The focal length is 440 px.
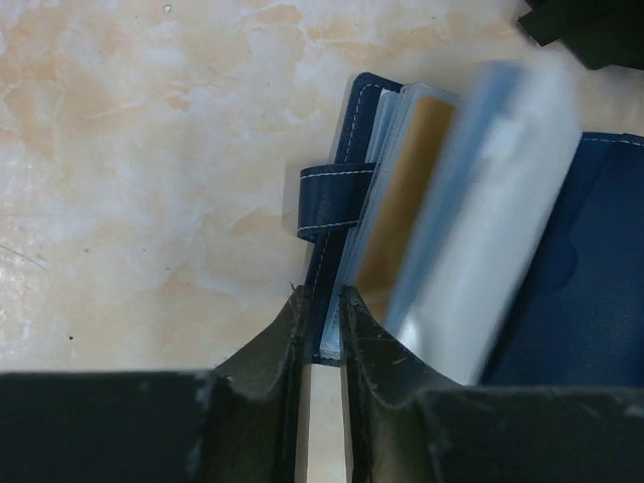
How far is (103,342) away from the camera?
0.470 ft

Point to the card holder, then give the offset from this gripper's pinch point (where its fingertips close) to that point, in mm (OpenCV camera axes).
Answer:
[637,262], offset (99, -13, -13)

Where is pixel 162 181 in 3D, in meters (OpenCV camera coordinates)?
(-0.052, -0.020, 0.142)

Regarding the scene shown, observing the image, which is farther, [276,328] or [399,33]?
[399,33]

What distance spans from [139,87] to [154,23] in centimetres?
2.0

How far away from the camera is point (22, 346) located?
0.454ft

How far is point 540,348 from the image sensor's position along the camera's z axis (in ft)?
0.471

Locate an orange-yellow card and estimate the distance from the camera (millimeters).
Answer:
[399,190], 139 millimeters

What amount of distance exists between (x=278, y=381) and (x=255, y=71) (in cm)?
10.9

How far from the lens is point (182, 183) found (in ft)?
0.470

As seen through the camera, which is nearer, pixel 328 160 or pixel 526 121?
pixel 526 121

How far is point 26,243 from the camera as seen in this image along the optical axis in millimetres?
136

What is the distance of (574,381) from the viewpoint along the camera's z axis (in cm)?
14.1

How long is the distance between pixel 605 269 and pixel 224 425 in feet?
0.467

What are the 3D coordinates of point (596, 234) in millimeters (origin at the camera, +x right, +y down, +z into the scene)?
(89, -2, 140)

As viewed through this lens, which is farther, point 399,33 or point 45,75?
point 399,33

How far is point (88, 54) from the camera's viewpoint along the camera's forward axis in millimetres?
134

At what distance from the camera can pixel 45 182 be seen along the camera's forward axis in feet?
0.443

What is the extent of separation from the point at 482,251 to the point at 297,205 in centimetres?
6.4
